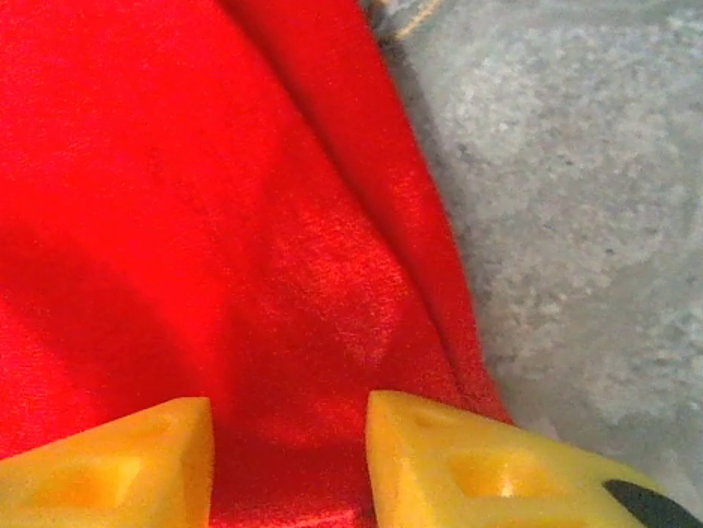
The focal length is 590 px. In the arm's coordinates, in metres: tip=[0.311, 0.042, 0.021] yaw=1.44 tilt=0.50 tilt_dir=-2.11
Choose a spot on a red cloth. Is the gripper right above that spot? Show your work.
Red cloth: pixel (119, 179)
Where the gripper would land: (293, 420)
Offset right in the picture ≈ -0.030 m
Offset up in the picture ≈ 0.037 m
Picture right, in the arm's axes = (cos(yaw), sin(yaw)) = (cos(1.44), sin(1.44)) = (0.130, 0.991)
Picture up, in the arm's axes = (-sin(yaw), cos(yaw)) = (-0.991, 0.130)
Move = offset right · picture right + offset up · picture up = -0.030 · (0.130, 0.991) + 0.037 · (-0.991, 0.130) = (-0.041, -0.025) m
Target = tip + move = (0.311, 0.042) + (-0.041, -0.025) = (0.270, 0.017) m
Length of the move = √((-0.041)² + (-0.025)²) = 0.048 m
Lined up (within 0.02 m)? 0.048 ≥ 0.02, so no
